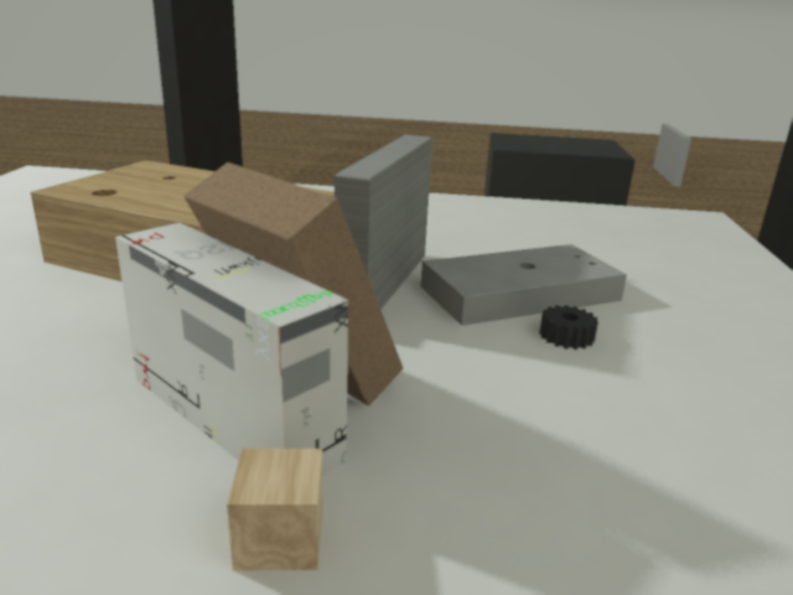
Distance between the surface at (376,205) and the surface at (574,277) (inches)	6 inches
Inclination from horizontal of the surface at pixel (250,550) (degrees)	90 deg
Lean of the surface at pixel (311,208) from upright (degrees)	65 deg
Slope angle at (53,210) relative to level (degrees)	90 deg
